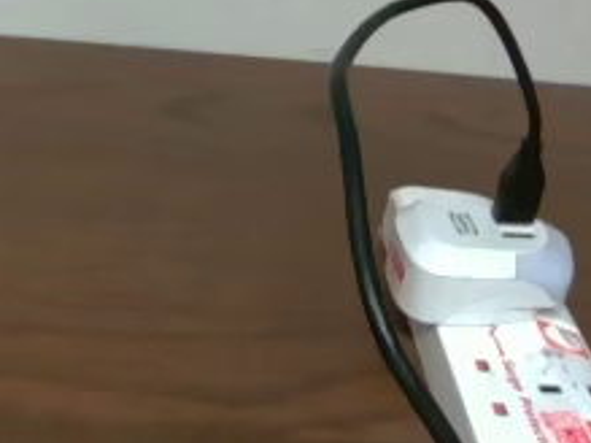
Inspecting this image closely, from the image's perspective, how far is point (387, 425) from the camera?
1.109 feet

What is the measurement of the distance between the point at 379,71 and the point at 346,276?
26.4 centimetres

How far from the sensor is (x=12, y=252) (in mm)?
394

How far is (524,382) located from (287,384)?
8.9cm

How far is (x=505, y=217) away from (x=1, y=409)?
0.212m

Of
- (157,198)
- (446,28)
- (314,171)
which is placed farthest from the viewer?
(446,28)

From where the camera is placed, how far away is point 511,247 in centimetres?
35.8

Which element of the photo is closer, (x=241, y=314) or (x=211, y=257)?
(x=241, y=314)

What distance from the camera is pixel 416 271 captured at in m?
0.354

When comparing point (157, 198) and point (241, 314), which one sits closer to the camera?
point (241, 314)

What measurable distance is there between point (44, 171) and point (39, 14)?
0.184 metres

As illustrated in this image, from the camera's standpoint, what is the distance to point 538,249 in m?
0.361

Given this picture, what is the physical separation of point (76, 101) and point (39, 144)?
59 mm

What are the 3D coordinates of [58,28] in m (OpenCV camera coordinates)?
(-0.167, -0.136, 0.598)

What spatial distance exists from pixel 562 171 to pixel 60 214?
1.012 feet

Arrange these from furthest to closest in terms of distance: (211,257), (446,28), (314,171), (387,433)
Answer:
(446,28)
(314,171)
(211,257)
(387,433)

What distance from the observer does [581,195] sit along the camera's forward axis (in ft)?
1.741

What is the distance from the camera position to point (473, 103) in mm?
606

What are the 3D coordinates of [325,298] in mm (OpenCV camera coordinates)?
(12, 34, 396)

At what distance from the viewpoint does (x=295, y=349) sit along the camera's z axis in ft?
1.199

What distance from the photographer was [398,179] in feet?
1.657

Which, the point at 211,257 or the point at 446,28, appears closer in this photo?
the point at 211,257

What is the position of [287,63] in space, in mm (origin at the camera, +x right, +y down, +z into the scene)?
(-7, -111, 614)
